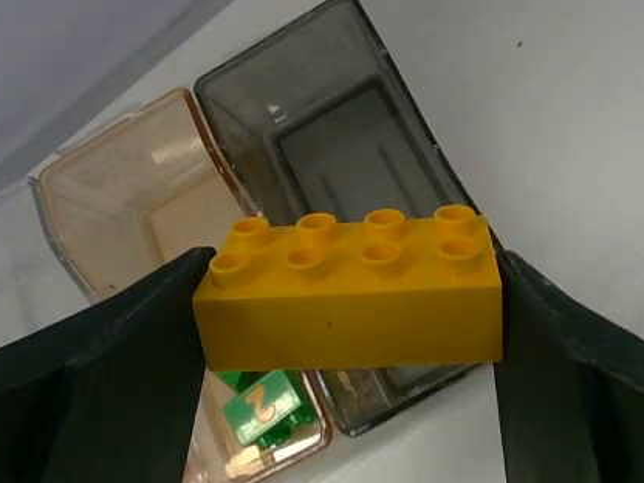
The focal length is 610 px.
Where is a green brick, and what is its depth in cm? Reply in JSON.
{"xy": [259, 406], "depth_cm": 24.8}
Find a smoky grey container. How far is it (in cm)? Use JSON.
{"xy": [328, 132], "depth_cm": 30.8}
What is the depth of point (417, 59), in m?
0.309
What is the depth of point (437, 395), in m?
0.263
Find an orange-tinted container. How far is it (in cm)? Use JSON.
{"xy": [135, 202], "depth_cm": 30.6}
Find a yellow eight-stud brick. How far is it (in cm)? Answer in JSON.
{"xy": [349, 307], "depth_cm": 11.9}
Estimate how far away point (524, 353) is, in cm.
10.6
